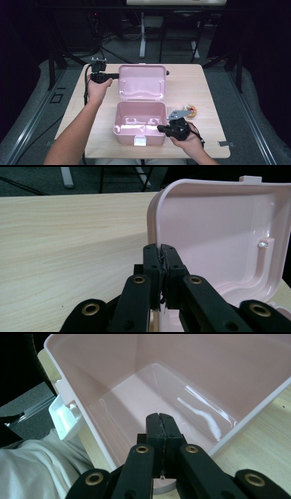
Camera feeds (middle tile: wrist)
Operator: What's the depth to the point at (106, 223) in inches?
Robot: 14.2 inches
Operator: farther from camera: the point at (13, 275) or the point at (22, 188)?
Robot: the point at (22, 188)
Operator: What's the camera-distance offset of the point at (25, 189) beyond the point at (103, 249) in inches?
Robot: 30.4 inches
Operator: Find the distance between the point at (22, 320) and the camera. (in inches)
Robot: 8.7 inches
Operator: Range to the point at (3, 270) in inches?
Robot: 9.7 inches
